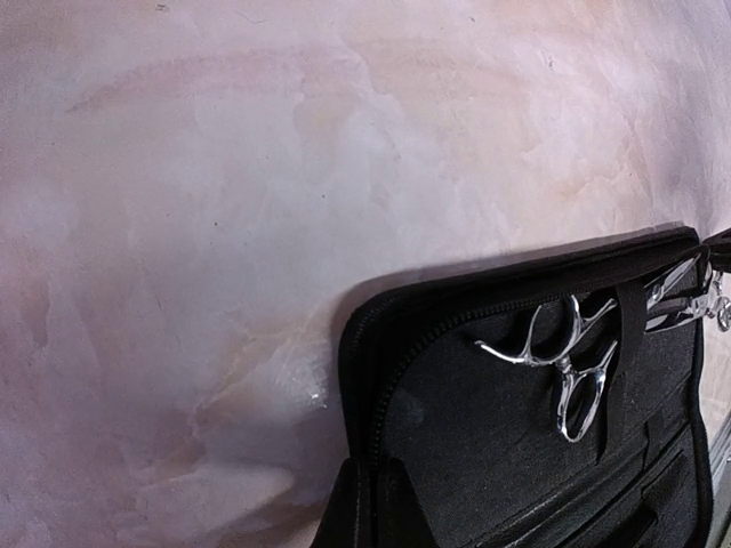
Query: closest to cam between the surface at <195, 458> and the surface at <548, 404>?
Result: The surface at <195, 458>
Query: From where this photo was taken, how far away is the surface at <353, 171> (inches)?
Result: 3.7 inches
Query: Of the surface at <644, 251> and the surface at <69, 243>, which lies nearer to the camera?
Result: The surface at <69, 243>
Query: Guess how far the surface at <270, 162> is from the lens. Answer in inches.
Result: 3.3 inches
Query: Let me know the depth of the surface at <152, 107>. Answer in inches.
Result: 2.9 inches
Query: Work out how far the surface at <644, 251> is from the surface at <353, 171>. Answer in inches.
Result: 5.3 inches
